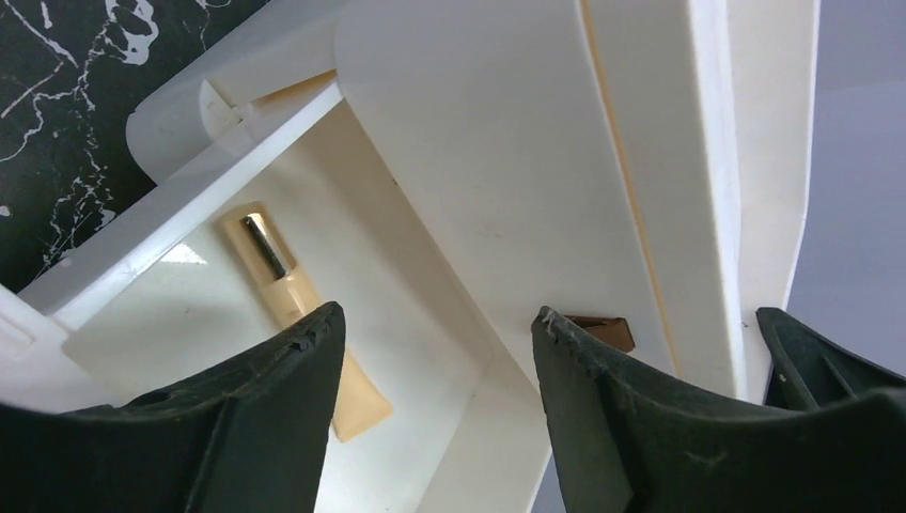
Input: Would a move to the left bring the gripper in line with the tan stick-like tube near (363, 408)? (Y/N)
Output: Y.
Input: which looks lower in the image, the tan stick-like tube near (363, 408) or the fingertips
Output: The tan stick-like tube near (363, 408).
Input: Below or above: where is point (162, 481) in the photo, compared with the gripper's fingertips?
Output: Below.
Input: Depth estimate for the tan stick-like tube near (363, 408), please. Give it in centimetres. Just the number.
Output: 22
